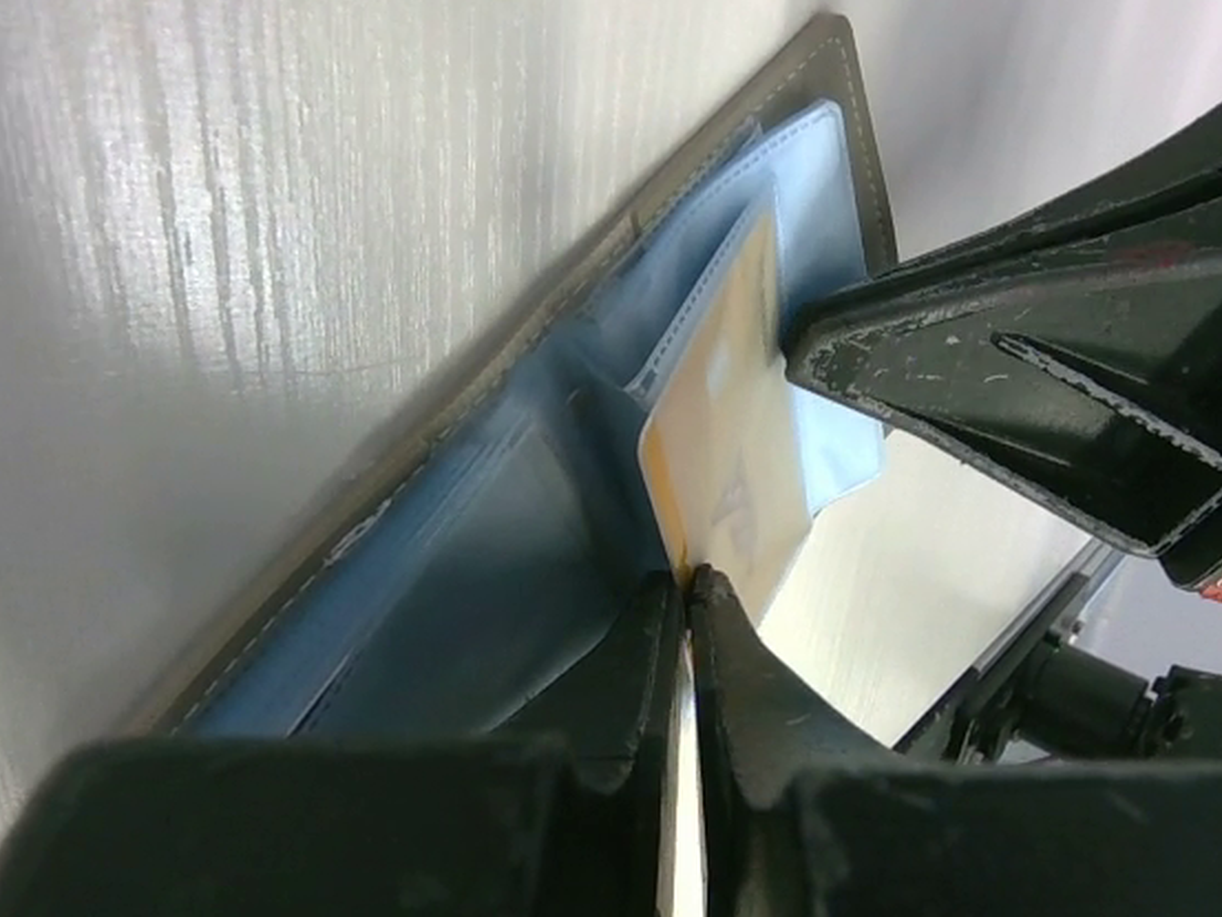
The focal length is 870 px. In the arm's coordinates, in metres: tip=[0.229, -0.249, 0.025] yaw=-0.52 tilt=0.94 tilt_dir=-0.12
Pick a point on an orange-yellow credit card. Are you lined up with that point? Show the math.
Orange-yellow credit card: at (721, 469)
Going straight down, the gripper lands at: (620, 559)
Error right in the image ≈ 0.014 m
Error up in the image ≈ 0.016 m
Image right, in the arm's axes = (cos(yaw), sin(yaw)) = (cos(-0.52), sin(-0.52)) = (0.868, -0.497)
Image up, in the arm's axes = (-sin(yaw), cos(yaw)) = (0.497, 0.868)
Move = error right × image right + error up × image up = 0.014 × (0.868, -0.497) + 0.016 × (0.497, 0.868) = (0.020, 0.007) m
Target = tip + move = (0.229, -0.249) + (0.020, 0.007) = (0.249, -0.242) m
Distance to move = √(0.020² + 0.007²) = 0.021 m
Lined up (within 0.02 m)? 0.021 ≥ 0.02, so no
